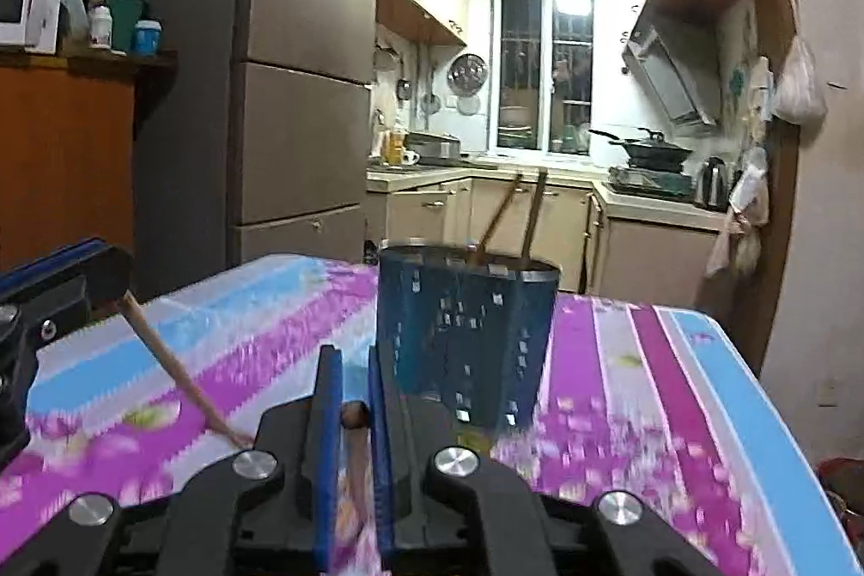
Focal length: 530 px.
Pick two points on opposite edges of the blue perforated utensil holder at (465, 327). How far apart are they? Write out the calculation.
True span ≈ 14.1 cm
Opposite edges: (377, 322), (545, 351)
Span in the image = sqrt((545 - 377)^2 + (351 - 322)^2) = 170 px
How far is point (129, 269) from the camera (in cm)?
15.5
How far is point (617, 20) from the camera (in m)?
3.145
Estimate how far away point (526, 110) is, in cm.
362.4
